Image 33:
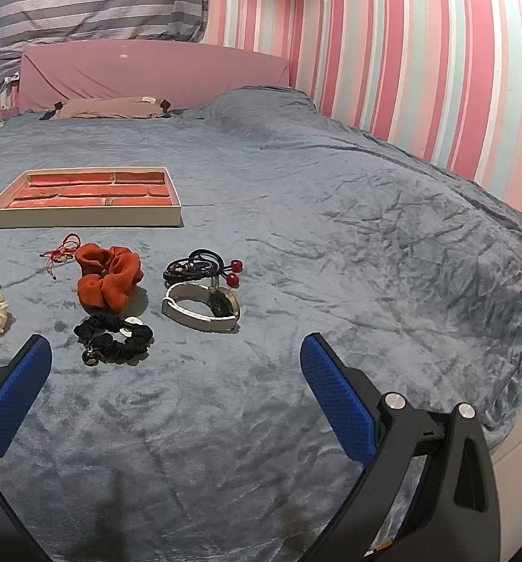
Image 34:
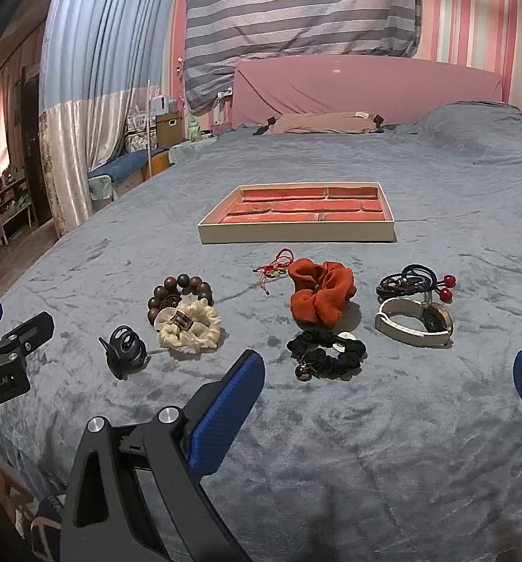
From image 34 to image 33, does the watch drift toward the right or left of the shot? left
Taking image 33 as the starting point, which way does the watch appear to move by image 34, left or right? right
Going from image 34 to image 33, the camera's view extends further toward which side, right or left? right
